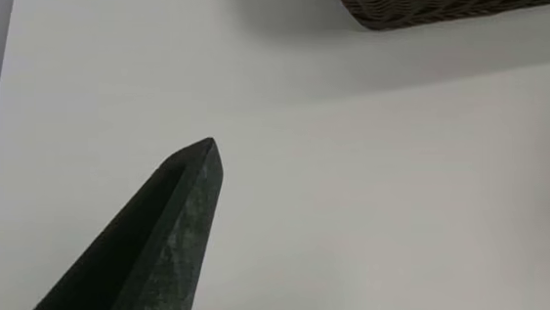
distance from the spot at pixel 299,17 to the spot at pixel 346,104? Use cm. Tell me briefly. Roughly 8.4 centimetres in a straight line.
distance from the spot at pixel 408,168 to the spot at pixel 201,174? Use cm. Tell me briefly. Roughly 27.8 centimetres in a straight line.
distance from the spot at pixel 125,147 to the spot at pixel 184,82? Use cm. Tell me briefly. Roughly 5.8 centimetres in a straight line.
